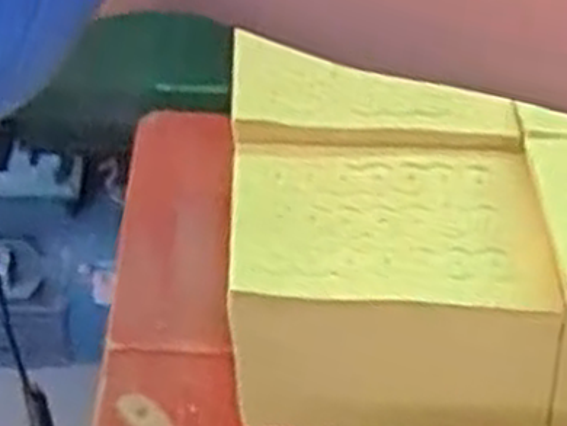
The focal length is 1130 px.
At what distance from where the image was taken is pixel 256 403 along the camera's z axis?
1.942ft

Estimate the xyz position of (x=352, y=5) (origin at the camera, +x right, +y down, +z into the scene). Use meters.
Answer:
(0.018, -0.055, 0.299)

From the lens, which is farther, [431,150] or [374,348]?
[431,150]

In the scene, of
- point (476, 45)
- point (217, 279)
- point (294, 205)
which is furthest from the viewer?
point (217, 279)

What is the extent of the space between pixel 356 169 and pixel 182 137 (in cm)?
21.1

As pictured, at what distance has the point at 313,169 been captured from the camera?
2.001 ft

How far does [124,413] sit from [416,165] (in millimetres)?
204

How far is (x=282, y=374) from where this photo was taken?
0.57 metres

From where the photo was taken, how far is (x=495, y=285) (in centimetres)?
55.1

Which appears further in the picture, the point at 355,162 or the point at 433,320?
the point at 355,162

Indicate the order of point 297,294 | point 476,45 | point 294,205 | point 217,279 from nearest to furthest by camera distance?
1. point 476,45
2. point 297,294
3. point 294,205
4. point 217,279

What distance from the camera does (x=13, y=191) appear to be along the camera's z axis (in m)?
1.31

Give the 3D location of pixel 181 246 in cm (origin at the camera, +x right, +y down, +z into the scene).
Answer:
(-6.8, 2.2, 75.8)

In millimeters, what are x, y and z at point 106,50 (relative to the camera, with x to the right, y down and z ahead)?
(-129, -118, 820)

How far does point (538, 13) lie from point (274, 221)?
0.33 m

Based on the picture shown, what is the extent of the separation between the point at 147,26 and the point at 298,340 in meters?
0.34

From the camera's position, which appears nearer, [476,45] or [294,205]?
[476,45]

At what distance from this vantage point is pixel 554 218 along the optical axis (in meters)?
0.57

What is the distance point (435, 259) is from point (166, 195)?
259mm

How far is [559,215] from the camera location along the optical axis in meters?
0.58

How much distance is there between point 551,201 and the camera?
58.7 centimetres

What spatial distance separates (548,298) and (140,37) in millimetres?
390

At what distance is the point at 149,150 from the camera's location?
789 millimetres
